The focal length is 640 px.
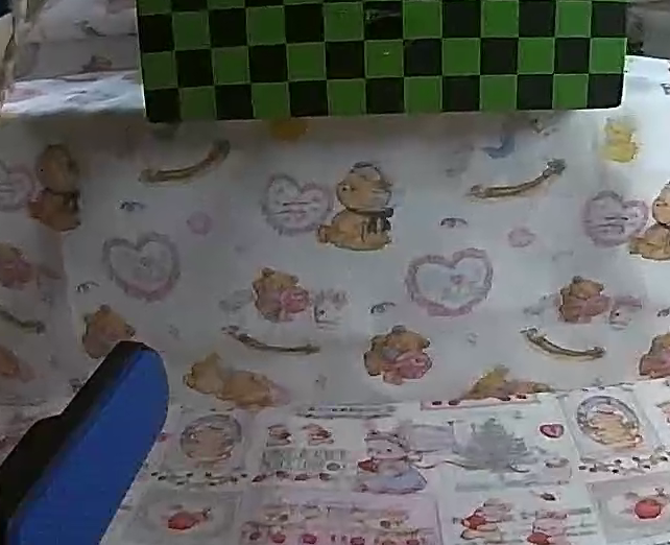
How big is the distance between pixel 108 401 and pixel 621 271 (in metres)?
0.23

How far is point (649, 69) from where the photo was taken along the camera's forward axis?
254mm

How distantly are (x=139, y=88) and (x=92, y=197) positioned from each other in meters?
0.05

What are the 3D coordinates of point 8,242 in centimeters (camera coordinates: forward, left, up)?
(26.5, 14.9, 0.8)

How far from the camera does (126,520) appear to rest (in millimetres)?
224

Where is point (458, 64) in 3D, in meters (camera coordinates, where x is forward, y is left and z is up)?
(0.203, -0.041, 0.069)

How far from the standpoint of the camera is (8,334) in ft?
0.94

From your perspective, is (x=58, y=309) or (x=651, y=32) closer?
(x=58, y=309)

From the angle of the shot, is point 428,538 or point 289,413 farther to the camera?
point 289,413

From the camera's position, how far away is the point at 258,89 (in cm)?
21.0

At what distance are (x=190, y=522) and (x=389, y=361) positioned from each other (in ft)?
0.37

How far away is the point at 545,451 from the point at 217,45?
201 millimetres

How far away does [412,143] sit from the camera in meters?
0.24

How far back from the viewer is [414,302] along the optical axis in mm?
268

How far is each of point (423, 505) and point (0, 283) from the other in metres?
0.21

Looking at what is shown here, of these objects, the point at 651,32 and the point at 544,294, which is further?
the point at 651,32

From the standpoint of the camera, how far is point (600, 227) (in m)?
0.25

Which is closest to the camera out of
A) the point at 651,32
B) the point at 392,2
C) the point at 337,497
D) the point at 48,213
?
the point at 392,2

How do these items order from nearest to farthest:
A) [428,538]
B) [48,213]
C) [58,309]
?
1. [428,538]
2. [48,213]
3. [58,309]

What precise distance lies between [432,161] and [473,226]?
33 millimetres

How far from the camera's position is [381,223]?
0.25 meters

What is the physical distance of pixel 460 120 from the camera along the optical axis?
0.23 m

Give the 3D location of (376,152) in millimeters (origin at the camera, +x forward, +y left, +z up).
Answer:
(239, -15, 45)
